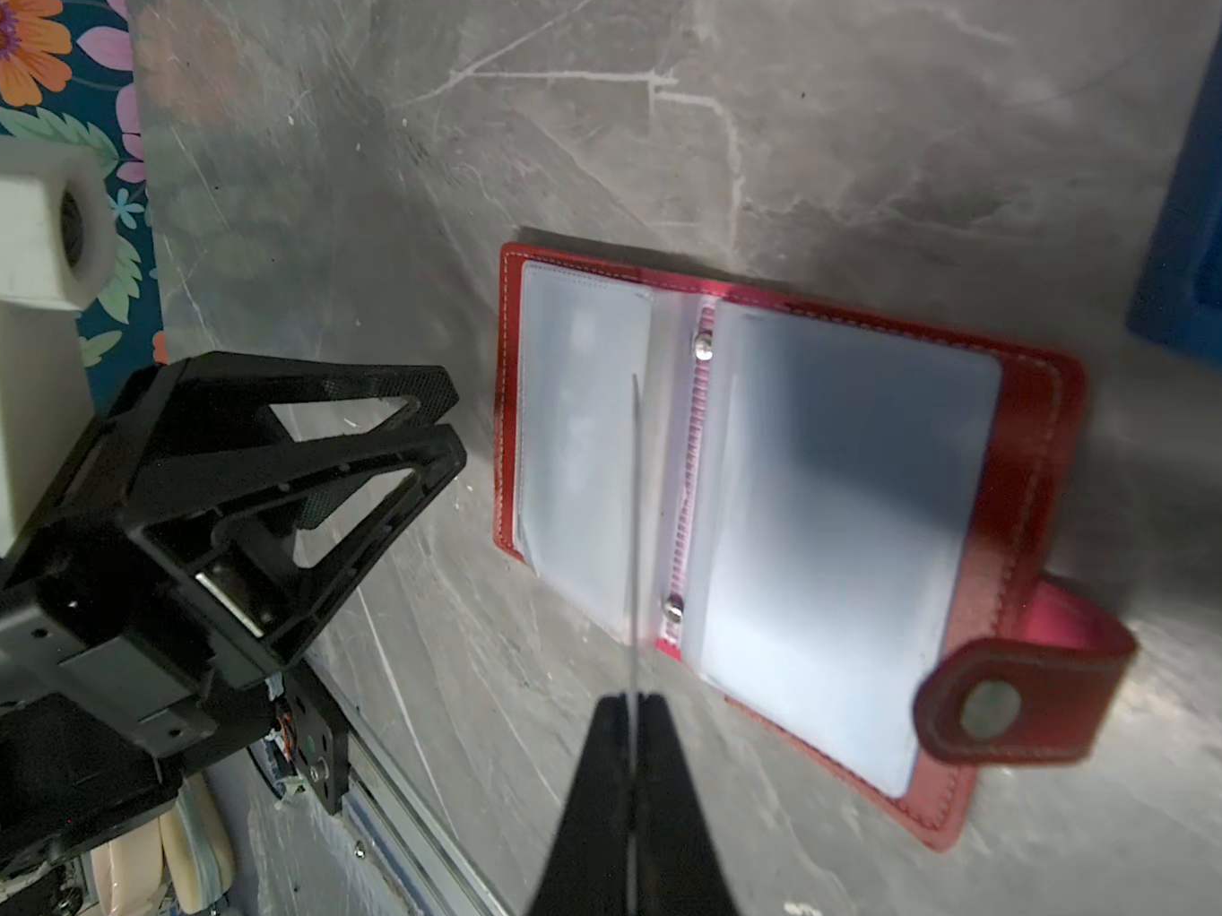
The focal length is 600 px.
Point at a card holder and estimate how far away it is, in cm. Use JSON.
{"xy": [818, 461], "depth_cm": 13.8}
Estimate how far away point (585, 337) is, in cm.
18.0
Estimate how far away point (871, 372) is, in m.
0.128
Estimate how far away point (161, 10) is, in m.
0.410
